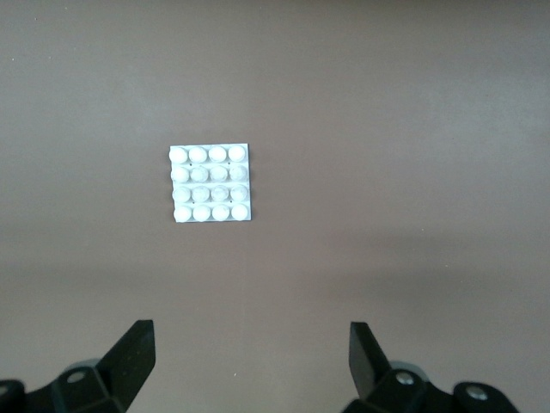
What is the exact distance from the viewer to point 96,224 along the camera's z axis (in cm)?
57.0

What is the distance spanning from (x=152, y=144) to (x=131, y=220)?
0.136 meters

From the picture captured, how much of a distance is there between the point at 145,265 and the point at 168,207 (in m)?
0.111

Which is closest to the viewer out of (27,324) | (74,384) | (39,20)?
(74,384)

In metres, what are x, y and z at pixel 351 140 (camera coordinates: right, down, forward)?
(0.123, -0.110, 0.546)

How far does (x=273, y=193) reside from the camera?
0.561 meters

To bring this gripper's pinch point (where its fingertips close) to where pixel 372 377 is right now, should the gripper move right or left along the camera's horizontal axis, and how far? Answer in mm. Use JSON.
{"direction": "right", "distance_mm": 44}

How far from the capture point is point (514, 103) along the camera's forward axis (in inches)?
21.08

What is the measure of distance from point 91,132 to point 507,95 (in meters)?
0.683

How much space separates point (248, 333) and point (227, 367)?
0.263 ft

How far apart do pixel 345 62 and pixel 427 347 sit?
1.698 ft

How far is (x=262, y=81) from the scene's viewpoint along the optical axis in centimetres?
53.3

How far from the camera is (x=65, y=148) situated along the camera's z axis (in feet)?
1.804

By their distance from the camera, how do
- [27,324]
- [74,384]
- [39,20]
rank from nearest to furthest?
[74,384] → [39,20] → [27,324]

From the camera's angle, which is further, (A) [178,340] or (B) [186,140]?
(A) [178,340]

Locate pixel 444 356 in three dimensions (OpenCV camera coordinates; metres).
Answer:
(0.307, 0.272, 0.604)

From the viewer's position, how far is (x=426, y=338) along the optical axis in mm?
598

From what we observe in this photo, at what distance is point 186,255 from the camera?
578 millimetres

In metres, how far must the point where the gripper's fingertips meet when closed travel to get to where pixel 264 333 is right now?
0.466

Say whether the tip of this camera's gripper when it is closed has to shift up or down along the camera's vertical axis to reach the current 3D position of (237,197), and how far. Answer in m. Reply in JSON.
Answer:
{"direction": "up", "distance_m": 0.077}

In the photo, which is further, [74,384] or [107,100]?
[107,100]

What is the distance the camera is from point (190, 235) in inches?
22.54

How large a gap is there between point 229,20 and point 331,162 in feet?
0.903

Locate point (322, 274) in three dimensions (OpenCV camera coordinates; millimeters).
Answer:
(79, 115, 581)

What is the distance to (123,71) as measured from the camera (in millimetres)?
531

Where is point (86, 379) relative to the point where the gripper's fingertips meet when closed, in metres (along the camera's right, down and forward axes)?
(-0.052, -0.003, -0.056)

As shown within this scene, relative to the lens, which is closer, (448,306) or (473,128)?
(473,128)
